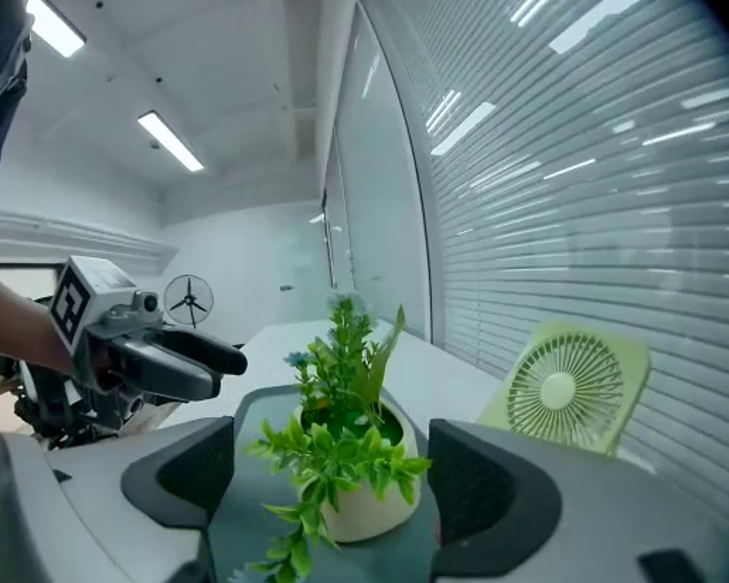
The range from the camera to point x=312, y=299 is 10.6ft.
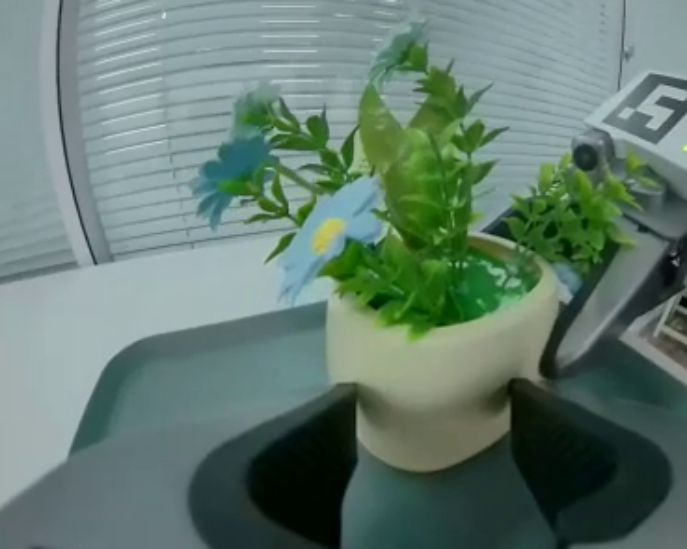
The range from the camera to point x=604, y=121 is 0.3ft.
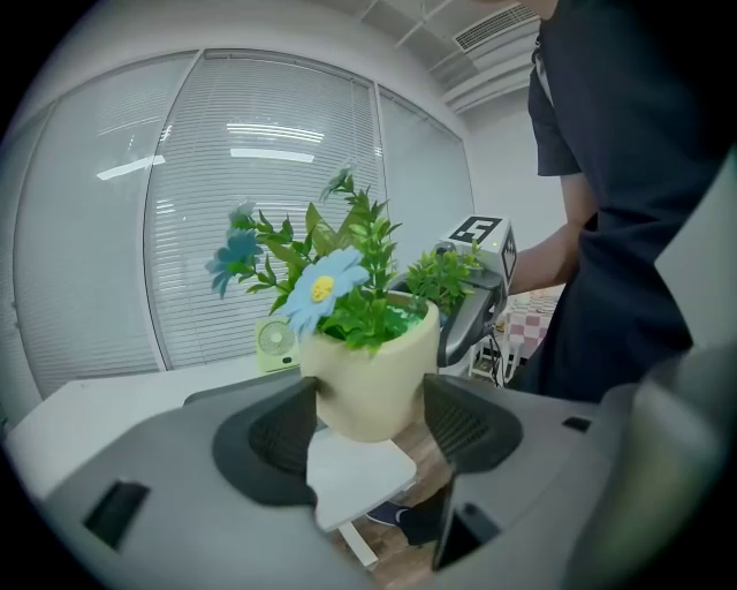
The range from the camera to point x=515, y=252 is 0.6ft.
